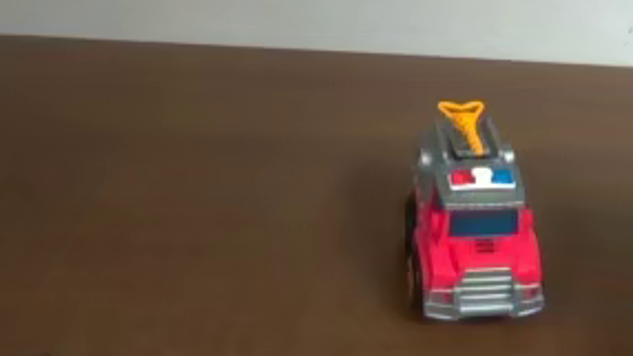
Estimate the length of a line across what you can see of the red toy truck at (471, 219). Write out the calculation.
True size ~ 10.9 cm
Edge pixels: (464, 105), (477, 315)
Size in the image = sqrt((477 - 464)**2 + (315 - 105)**2) = 210 px
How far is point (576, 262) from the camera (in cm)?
38.7
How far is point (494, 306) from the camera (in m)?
0.34
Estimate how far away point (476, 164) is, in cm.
33.9
